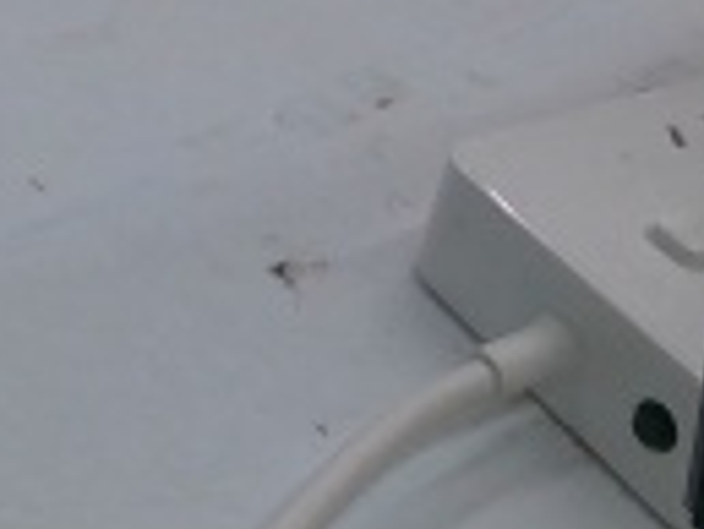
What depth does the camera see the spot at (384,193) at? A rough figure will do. approximately 28 centimeters
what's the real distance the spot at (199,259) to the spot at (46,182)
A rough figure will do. approximately 4 centimeters
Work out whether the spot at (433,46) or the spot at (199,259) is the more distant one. the spot at (433,46)
